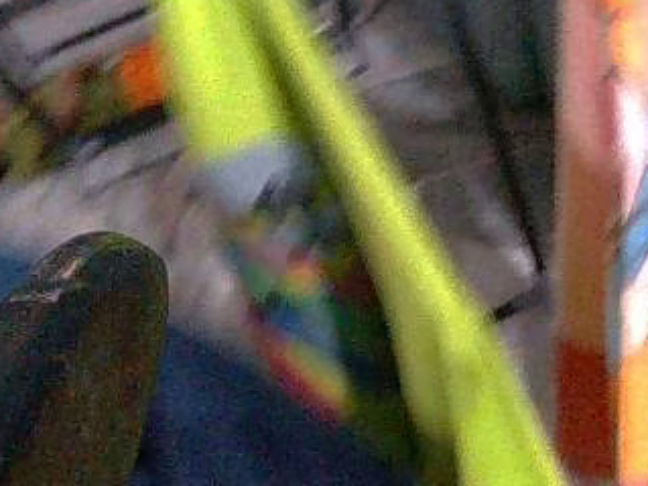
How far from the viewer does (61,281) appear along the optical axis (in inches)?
3.30

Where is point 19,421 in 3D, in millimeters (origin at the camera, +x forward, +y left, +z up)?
(67, 24, -14)

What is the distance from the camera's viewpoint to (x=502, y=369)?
0.25m

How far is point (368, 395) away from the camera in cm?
32.9

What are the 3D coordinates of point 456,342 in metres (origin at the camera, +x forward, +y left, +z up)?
(0.249, -0.040, -0.030)

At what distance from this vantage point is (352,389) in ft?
1.08

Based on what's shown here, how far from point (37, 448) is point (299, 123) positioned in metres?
0.22

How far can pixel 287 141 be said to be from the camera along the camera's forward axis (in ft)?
0.92

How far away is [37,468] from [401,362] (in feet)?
0.75

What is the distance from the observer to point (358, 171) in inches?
9.99

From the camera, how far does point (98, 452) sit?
0.08m

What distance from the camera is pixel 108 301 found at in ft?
0.28

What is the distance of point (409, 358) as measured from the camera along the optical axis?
11.23 inches

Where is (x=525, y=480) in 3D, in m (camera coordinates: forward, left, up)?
(0.270, -0.066, -0.078)

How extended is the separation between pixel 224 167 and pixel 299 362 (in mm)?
88
